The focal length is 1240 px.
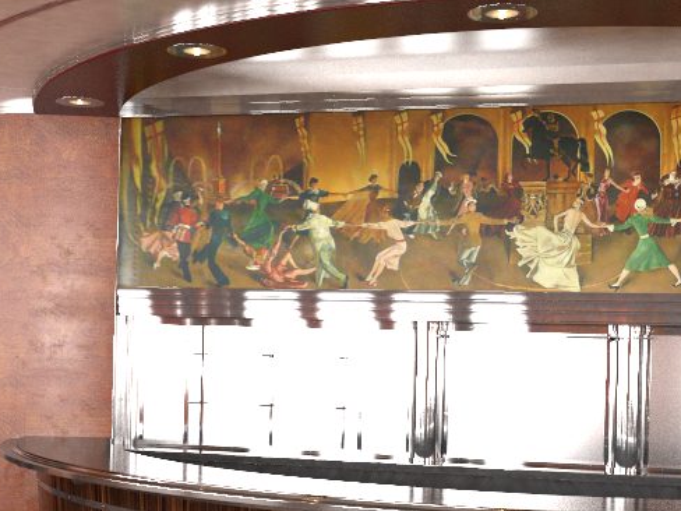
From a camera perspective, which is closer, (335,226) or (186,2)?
(186,2)

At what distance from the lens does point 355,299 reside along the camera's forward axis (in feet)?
30.1

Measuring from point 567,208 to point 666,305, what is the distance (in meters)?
0.96

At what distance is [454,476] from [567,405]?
1.01 metres

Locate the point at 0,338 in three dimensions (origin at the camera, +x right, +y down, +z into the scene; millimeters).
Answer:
(-2650, 643, 9475)

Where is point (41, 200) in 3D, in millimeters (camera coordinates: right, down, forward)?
(-2323, -430, 9523)

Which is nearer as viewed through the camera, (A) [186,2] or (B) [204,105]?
(A) [186,2]

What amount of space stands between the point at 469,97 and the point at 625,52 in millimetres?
1131

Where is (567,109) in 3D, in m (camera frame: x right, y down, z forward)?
(1.59, -1.02, 9.01)

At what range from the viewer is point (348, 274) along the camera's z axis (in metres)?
9.24

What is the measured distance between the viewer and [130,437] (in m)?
9.70

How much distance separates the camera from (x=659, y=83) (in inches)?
347

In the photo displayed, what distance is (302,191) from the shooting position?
369 inches

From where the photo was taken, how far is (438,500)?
6.05 metres

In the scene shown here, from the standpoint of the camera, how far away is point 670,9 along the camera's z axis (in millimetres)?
6524

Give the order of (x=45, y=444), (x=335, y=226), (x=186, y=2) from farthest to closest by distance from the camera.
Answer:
(x=335, y=226), (x=45, y=444), (x=186, y=2)

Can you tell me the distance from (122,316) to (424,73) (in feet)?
9.78

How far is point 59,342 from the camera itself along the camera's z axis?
946cm

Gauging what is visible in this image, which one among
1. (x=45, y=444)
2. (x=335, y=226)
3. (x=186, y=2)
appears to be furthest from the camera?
(x=335, y=226)

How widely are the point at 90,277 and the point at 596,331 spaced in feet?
12.6

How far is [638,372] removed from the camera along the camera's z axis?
8.78 m

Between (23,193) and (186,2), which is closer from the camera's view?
(186,2)

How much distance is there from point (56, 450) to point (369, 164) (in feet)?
10.2
